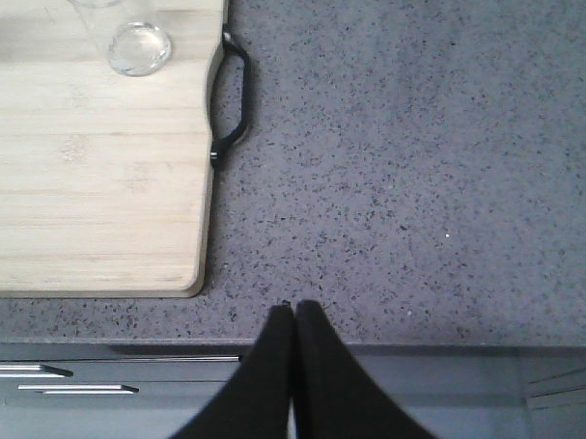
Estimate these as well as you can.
Has the spot at <571, 262> got more than 60 centimetres of space between it and the camera? (yes/no) No
Report the depth value at the spot at <314, 310>. Write numbers in words. Eleven centimetres
Based on this photo, what's the distance between the spot at <1, 305> and the spot at <56, 150>? Write numbers in words. Ten centimetres
what's the real distance the spot at <314, 310> to the spot at <311, 263>
Write numbers in words. Sixteen centimetres
How far does the spot at <311, 263> lie from the point of view of this shot? Write numbers in words. Twenty-seven centimetres
